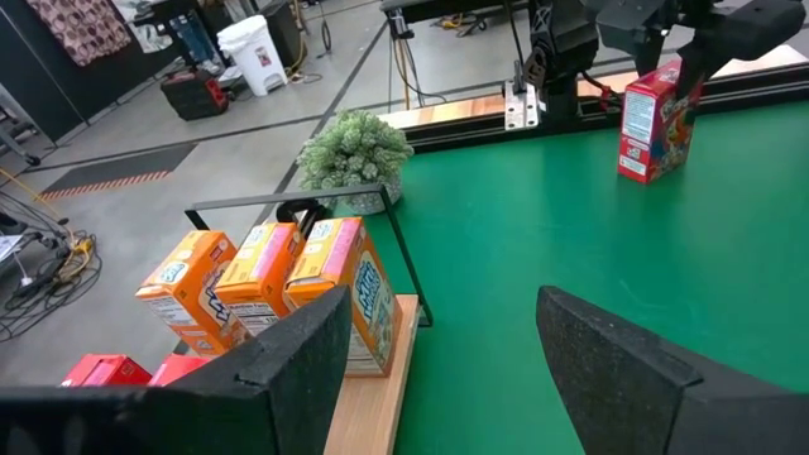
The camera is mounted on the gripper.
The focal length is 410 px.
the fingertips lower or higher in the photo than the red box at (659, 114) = Lower.
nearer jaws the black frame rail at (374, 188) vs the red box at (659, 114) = The black frame rail.
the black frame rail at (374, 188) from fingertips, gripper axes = 1.4 inches to the left, 0.9 inches down, 8.4 inches forward.
